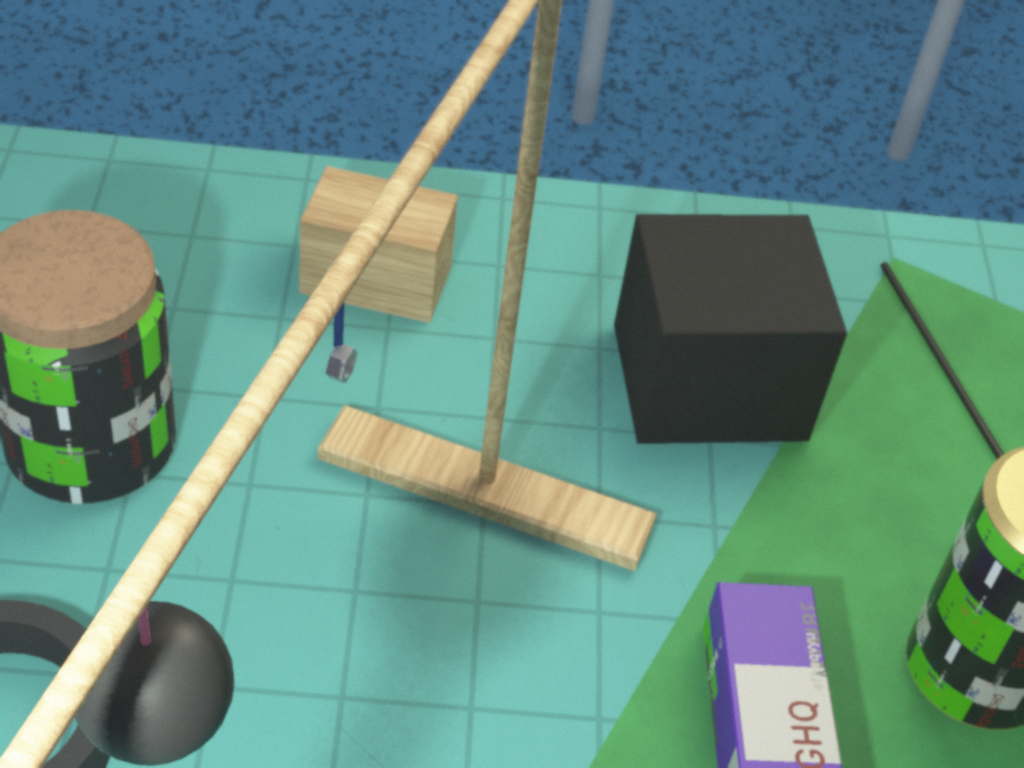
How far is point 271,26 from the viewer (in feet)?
6.599

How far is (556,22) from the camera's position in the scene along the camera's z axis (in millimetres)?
581

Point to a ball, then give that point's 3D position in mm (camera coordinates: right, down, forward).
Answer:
[161, 690], at (-82, 72, 385)

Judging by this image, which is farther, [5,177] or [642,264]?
[5,177]

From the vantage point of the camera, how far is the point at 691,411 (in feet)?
2.607

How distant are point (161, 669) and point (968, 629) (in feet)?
1.313

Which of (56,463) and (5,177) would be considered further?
(5,177)

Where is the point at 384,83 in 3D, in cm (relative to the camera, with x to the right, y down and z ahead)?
(-15.2, -35.8, 195.7)

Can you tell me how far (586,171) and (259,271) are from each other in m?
1.054

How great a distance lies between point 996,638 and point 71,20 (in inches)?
62.82

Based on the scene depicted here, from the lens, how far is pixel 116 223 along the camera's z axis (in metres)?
0.712

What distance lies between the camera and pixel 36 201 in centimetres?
88.9

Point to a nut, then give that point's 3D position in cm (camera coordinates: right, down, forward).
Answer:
(341,363), at (-4.8, -0.6, 45.8)

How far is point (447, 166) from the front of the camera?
1.865 m

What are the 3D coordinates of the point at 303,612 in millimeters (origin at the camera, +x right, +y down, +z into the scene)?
(-92, 101, 727)

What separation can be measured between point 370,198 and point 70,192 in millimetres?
179

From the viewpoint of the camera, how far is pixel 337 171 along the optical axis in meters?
0.849

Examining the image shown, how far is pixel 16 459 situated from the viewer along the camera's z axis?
0.740 m

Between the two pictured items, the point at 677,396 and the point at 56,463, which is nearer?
the point at 56,463
